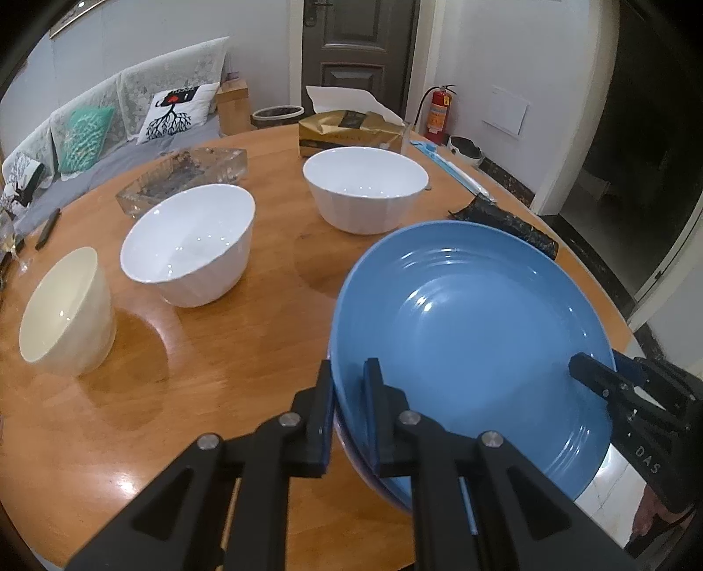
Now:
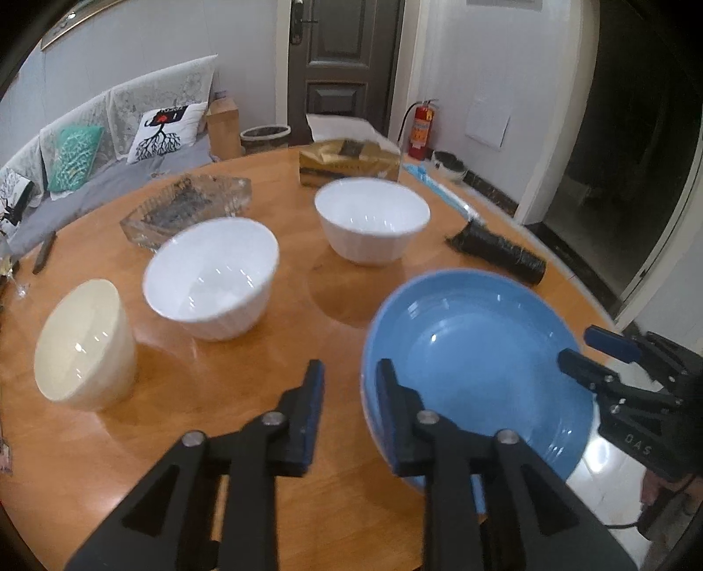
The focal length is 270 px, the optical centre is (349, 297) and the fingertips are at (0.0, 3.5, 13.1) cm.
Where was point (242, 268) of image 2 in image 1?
[223, 235]
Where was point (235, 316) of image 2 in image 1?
[204, 279]
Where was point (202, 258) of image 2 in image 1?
[183, 225]
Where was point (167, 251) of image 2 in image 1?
[147, 218]
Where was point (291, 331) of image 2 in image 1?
[268, 299]
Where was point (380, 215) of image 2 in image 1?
[373, 182]
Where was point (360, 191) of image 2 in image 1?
[352, 156]
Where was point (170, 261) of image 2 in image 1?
[151, 228]
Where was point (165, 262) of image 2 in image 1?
[145, 229]
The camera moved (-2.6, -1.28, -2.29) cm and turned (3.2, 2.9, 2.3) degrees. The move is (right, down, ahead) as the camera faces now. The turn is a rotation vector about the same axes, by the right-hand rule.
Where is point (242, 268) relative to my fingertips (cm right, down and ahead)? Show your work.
In image 1: (223, 235)
Lens distortion: too large to triangulate
Depth ≈ 24.3 cm
Right of the camera ≈ -10.3 cm
Down from the camera ≈ -2.8 cm
Offset = (right, down, depth) − fingertips = (-10.3, -2.8, 24.3) − (0.0, 3.5, 13.1) = (-10.3, -6.3, 11.2) cm
Is that point where the fingertips would close? no
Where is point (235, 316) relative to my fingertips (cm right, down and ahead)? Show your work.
In image 1: (204, 279)
Lens distortion: too large to triangulate
Depth ≈ 18.0 cm
Right of the camera ≈ -8.1 cm
Down from the camera ≈ 1.3 cm
Offset = (right, down, depth) − fingertips = (-8.1, 1.3, 18.0) − (0.0, 3.5, 13.1) = (-8.1, -2.2, 4.9) cm
Is that point where the fingertips would close? no
